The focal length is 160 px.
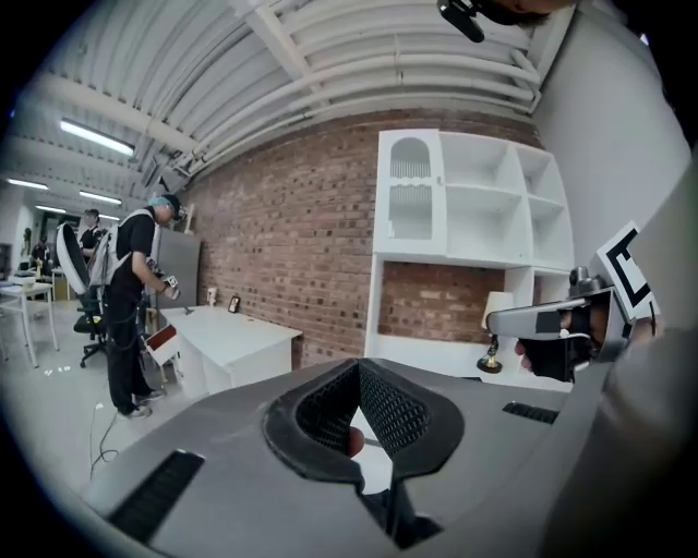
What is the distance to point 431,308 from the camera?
90.4 centimetres

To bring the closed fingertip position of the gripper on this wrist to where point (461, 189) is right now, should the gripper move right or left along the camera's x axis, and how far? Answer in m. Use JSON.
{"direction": "right", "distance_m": 0.468}

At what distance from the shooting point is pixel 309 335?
1133mm

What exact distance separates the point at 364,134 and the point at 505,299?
56.13 inches

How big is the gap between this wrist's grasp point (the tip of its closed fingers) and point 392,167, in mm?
810

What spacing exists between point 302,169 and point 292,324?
125.0cm

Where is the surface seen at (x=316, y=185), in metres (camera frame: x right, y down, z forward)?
(-0.276, -0.700, 1.150)

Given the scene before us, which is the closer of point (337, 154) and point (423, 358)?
point (423, 358)

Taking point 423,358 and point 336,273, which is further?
point 336,273

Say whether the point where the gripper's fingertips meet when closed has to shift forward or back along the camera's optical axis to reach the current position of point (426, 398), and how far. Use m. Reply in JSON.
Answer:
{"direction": "back", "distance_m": 0.051}

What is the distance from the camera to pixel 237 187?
1.461 meters

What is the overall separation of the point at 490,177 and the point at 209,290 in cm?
248.3

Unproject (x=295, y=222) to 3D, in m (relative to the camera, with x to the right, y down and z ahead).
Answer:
(-0.444, -0.420, 1.194)

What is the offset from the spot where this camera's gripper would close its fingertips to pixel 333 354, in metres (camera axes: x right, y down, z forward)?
(-0.145, 0.481, 0.967)

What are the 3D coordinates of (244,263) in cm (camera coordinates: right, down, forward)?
(-98.9, -13.2, 135.4)

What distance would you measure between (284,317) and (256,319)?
28.8cm

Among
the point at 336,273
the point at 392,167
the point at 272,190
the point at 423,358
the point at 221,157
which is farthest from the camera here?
the point at 221,157

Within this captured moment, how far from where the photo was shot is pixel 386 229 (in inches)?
26.57

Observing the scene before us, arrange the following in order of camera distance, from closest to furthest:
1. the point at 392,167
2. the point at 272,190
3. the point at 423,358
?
the point at 392,167 → the point at 423,358 → the point at 272,190

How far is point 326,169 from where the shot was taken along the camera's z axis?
3.712ft

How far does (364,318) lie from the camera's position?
1.023m

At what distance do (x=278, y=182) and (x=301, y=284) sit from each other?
3.098ft

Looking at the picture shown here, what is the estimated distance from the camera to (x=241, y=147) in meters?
1.408

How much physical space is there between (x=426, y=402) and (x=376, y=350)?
922 millimetres

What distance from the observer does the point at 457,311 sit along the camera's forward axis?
33.78 inches

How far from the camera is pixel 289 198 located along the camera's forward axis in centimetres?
122.2
